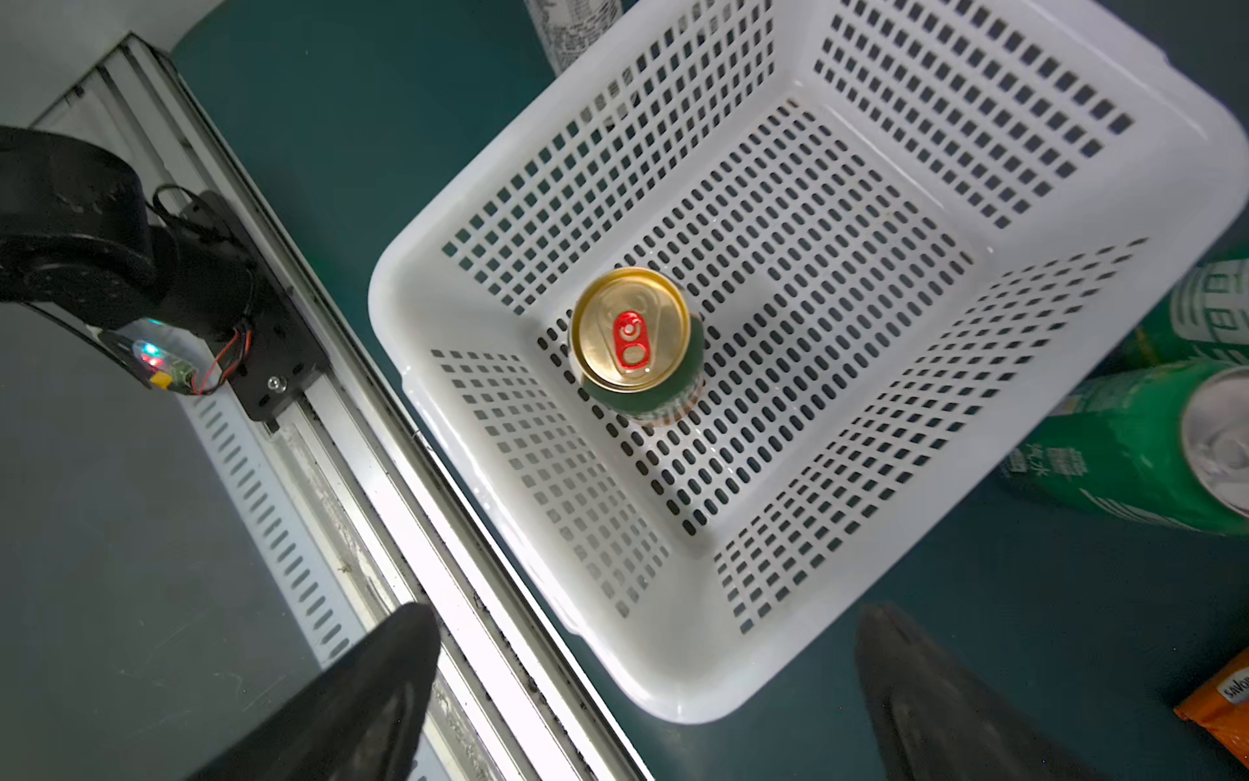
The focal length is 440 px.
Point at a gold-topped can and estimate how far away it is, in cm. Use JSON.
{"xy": [635, 334], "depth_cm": 19.7}
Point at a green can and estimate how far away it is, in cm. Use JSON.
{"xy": [1138, 451], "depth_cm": 18.0}
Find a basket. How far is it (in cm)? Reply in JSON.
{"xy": [921, 191], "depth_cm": 31.0}
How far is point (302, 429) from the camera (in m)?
0.343
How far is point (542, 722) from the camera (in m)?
0.285
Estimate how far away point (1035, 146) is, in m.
0.251
